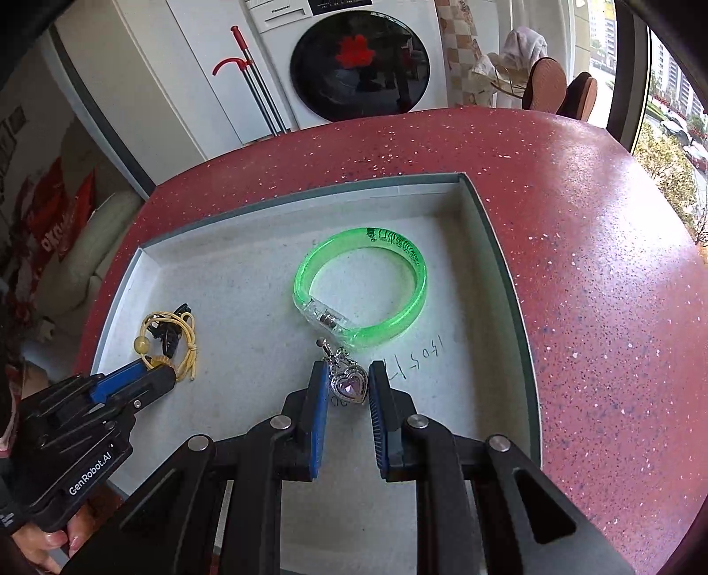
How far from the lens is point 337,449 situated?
4.65 inches

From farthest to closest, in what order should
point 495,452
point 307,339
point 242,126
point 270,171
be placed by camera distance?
point 242,126
point 270,171
point 307,339
point 495,452

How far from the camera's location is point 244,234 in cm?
19.8

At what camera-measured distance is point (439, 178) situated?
0.15 m

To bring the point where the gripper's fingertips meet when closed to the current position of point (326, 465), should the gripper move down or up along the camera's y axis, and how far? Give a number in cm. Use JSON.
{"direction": "down", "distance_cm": 4.3}

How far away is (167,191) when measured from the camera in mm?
346

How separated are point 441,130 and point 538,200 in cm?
13.6

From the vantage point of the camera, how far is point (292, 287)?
0.17m

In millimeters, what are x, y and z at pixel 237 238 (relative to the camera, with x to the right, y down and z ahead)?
(-86, -51, 201)

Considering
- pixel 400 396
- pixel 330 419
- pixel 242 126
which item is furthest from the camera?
pixel 242 126

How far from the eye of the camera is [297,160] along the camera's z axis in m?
0.27

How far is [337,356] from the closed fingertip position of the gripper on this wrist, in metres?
0.01

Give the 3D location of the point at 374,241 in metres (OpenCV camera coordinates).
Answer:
(0.018, -0.039, 0.171)

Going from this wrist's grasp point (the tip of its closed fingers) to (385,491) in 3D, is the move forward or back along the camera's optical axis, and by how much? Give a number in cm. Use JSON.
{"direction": "back", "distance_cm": 2.6}

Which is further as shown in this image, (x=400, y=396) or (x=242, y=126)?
(x=242, y=126)

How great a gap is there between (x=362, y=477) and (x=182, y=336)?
0.511ft

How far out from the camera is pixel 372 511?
0.10 metres

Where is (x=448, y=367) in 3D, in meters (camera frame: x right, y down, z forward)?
(0.050, 0.032, 0.125)

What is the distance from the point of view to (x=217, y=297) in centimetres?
18.5

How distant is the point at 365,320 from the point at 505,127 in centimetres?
28.1

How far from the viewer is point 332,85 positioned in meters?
0.76

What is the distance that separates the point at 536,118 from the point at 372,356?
361mm

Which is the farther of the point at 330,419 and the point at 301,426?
the point at 330,419

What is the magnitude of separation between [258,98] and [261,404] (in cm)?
87.6

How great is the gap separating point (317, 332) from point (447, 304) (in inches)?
2.88

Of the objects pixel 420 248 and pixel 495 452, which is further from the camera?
pixel 420 248

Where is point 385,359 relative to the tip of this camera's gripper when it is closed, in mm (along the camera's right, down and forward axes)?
(19, -8, 6)
